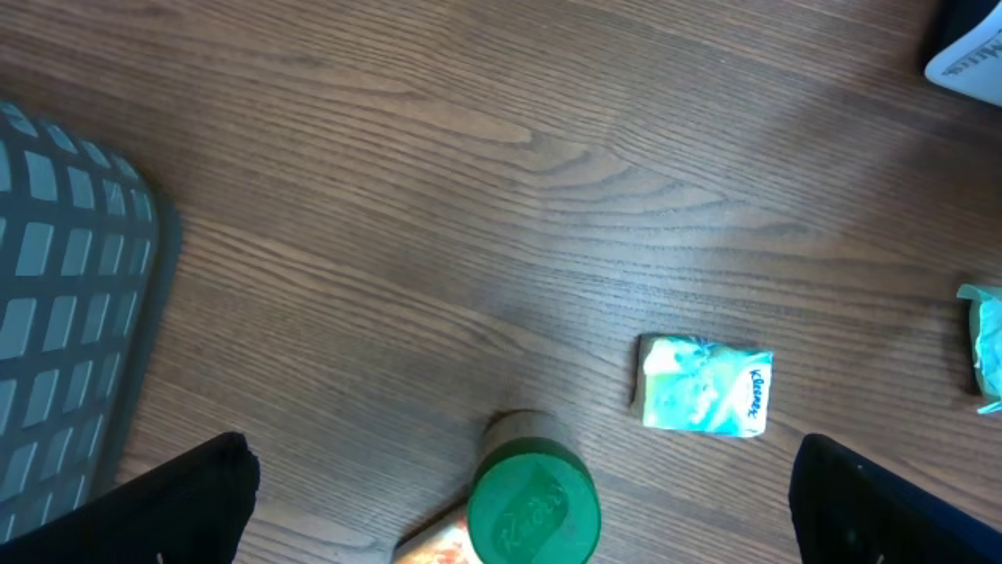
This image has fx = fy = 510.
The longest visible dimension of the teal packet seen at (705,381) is 3.0 inches.
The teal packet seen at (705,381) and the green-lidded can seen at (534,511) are 5.0 inches apart.
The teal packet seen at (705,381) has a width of 2.1 inches.
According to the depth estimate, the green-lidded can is 9.4 inches from the camera.
